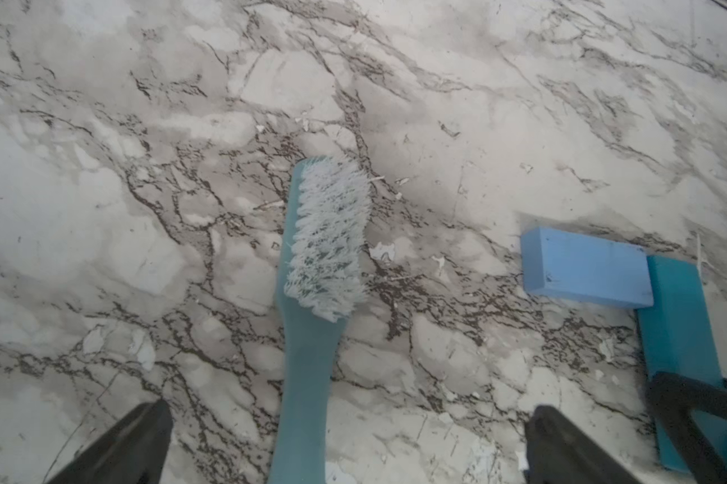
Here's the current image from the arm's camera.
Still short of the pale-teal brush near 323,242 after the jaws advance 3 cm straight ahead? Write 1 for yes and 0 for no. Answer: 1
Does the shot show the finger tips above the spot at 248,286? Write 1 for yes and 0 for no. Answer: 0
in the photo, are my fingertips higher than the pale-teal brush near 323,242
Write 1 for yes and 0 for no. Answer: 0
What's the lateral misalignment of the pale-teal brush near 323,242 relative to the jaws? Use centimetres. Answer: 0.8 cm left
